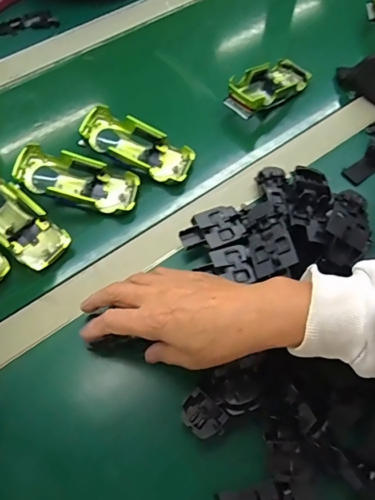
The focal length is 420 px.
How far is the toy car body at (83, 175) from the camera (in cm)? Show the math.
Edges: (14, 162), (136, 198)
Physical size ≈ 14.7 cm
Size in pixels = √((136 - 14)² + (198 - 162)²) = 127 px
Distance = focal length · physical size / size in pixels = 420 · 14.7 / 127 = 48.6 cm
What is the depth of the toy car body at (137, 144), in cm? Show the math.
Edges: (84, 118), (189, 170)
Physical size ≈ 14.2 cm
Size in pixels = √((189 - 84)² + (170 - 118)²) = 117 px
Distance = focal length · physical size / size in pixels = 420 · 14.2 / 117 = 51.0 cm
